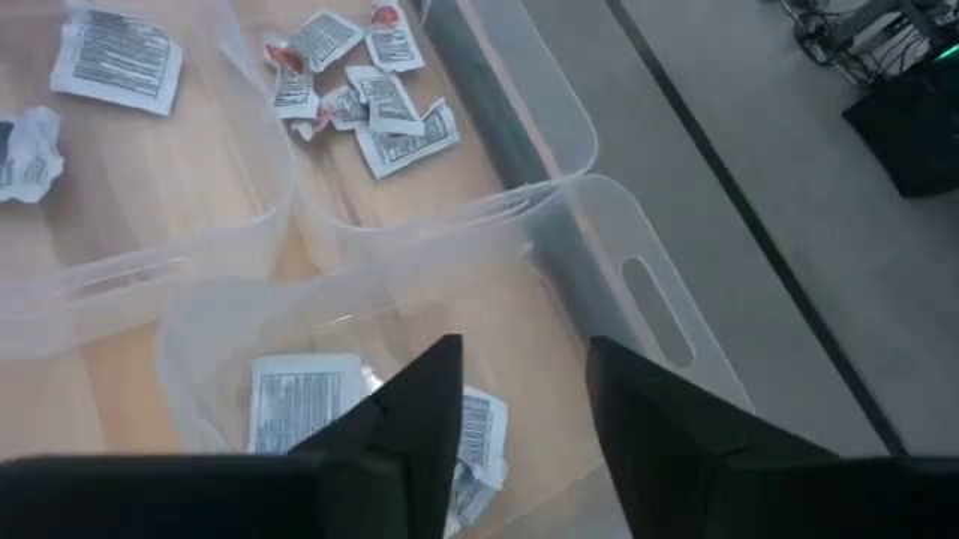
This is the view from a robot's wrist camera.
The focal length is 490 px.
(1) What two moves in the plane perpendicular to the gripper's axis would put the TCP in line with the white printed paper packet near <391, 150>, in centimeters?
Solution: It's 6.2 cm to the left and 2.2 cm up.
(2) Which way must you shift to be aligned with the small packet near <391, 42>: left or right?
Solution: The answer is left.
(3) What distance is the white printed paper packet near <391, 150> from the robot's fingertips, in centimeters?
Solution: My estimate: 20.3 cm.
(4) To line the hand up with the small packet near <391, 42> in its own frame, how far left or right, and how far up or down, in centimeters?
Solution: To center the small packet near <391, 42> on the tool axis, the gripper moves 6.7 cm to the left and 8.3 cm up.
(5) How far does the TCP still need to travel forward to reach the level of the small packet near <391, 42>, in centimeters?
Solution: I'd say 24.4 cm.
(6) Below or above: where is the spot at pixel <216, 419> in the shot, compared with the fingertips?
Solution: The spot at pixel <216, 419> appears below the fingertips in the shot.
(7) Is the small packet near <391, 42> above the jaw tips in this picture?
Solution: Yes.
